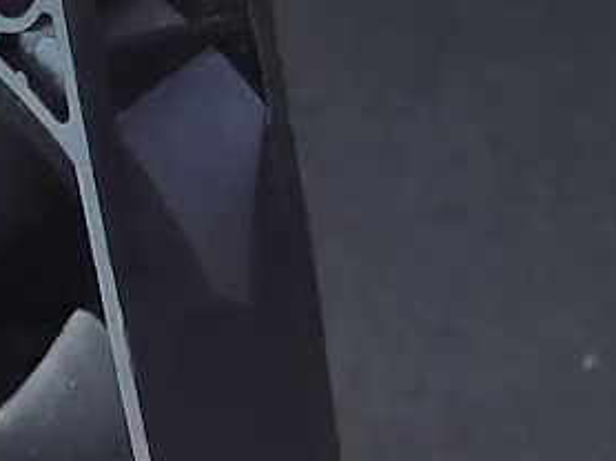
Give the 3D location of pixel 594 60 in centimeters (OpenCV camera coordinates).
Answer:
(6.5, -3.9, 26.4)

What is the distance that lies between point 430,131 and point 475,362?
5.5 centimetres

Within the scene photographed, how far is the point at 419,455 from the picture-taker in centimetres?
29.5

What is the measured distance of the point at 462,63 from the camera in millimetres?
274

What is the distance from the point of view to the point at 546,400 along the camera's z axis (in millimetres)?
282

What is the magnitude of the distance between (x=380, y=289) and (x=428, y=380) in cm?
2.5

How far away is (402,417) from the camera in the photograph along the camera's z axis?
294mm

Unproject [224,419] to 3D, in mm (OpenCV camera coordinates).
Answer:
(-9, 21, 135)

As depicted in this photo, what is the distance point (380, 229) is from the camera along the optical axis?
287mm

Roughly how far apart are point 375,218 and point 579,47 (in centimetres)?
6.4

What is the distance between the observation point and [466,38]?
27.3 centimetres

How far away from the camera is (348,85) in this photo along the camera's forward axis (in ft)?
0.93

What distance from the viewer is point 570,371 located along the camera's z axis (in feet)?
0.92

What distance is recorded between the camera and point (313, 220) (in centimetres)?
29.1

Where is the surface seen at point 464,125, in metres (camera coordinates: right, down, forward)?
(0.036, -0.025, 0.277)

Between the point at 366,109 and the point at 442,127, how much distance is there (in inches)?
0.71
